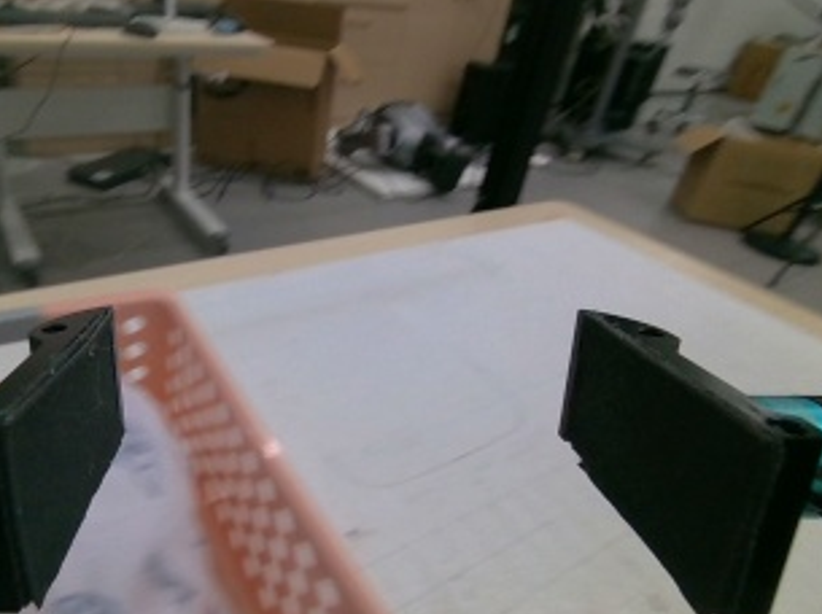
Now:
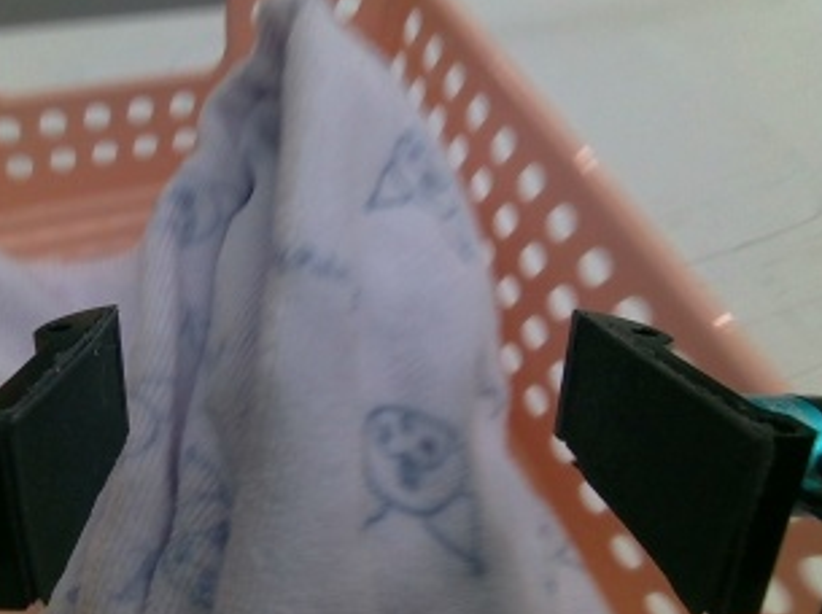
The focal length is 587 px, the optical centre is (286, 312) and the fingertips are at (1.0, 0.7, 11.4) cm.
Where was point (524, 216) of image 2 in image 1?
[243, 484]
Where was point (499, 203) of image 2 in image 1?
[227, 475]
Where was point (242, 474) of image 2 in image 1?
out of view
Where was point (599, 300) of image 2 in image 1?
[286, 539]
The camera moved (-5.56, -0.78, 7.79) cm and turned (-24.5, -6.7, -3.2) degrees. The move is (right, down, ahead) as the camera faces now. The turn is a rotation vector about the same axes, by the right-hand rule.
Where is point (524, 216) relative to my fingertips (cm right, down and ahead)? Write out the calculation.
Match in image 1: (243, 484)
Lens distortion: small
Without the rotation = (243, 484) rotated by (24.5, 6.7, 3.2) degrees = (311, 227)
Disparity in x = 311 - 524 = -213 px
Pixels from centre = 311 - 286 = 25 px
Depth = (focal length · move right - pixels from centre · move ahead) / disparity = (587 · (-5.56) - 25 · 7.79) / (-213) = (-3263.72 - 194.75) / (-213) = -3458.47 / (-213) = 16.2 cm
Right of the camera = (x - centre x) · depth / focal length = (524 - 286) · 16.2 / 587 = 6.6 cm
Down from the camera = (y - centre y) · depth / focal length = (216 - 312) · 16.2 / 587 = -2.6 cm
Offset = (right, down, depth) - fingertips = (6.6, -2.6, 16.2) - (1.0, 0.7, 11.4) = (5.6, -3.3, 4.8) cm
Between the fingers? no
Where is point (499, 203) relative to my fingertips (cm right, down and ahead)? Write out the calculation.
Match in image 1: (227, 475)
Lens distortion: small
Without the rotation = (227, 475) rotated by (24.5, 6.7, 3.2) degrees = (296, 217)
Disparity in x = 296 - 499 = -203 px
Pixels from centre = 296 - 286 = 10 px
Depth = (focal length · move right - pixels from centre · move ahead) / disparity = (587 · (-5.56) - 10 · 7.79) / (-203) = (-3263.72 - 77.9) / (-203) = -3341.62 / (-203) = 16.5 cm
Right of the camera = (x - centre x) · depth / focal length = (499 - 286) · 16.5 / 587 = 6.0 cm
Down from the camera = (y - centre y) · depth / focal length = (203 - 312) · 16.5 / 587 = -3.1 cm
Offset = (right, down, depth) - fingertips = (6.0, -3.1, 16.5) - (1.0, 0.7, 11.4) = (5.0, -3.8, 5.1) cm
Between the fingers? no
